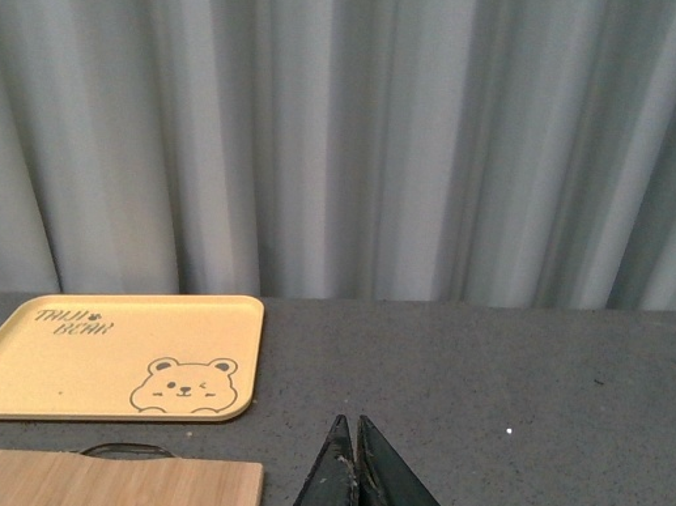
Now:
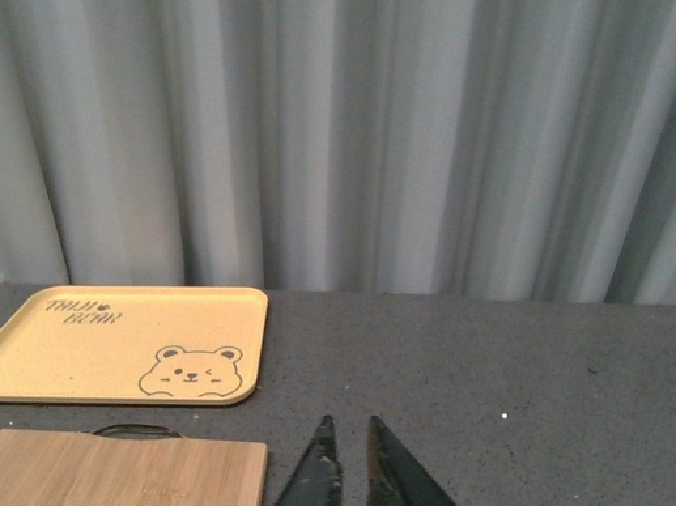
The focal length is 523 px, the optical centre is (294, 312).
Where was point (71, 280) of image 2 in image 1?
[61, 288]
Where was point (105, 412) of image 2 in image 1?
[95, 429]
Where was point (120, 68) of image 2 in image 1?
[110, 71]
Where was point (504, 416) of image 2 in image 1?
[508, 431]
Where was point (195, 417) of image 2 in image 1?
[188, 434]
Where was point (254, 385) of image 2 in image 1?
[250, 399]
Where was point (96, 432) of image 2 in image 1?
[84, 451]
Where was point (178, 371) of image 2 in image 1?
[171, 385]
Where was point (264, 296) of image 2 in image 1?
[260, 304]
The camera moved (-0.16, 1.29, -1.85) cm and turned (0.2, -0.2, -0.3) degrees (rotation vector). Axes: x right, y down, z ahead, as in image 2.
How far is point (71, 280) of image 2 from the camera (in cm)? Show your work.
Match in image 1: (61, 288)
Lens distortion: small
Without the rotation = (61, 288) rotated by (-0.2, 0.2, 0.3) degrees = (63, 289)
Shift in y = 289 - 280 = 9 px, too small to triangulate
Estimated depth: about 75.1 cm
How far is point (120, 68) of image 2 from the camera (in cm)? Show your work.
Match in image 1: (110, 71)
Lens distortion: small
Without the rotation = (110, 71) rotated by (-0.2, 0.2, 0.3) degrees = (114, 73)
Shift in x = 114 - 120 = -6 px, too small to triangulate
Estimated depth: about 57.6 cm
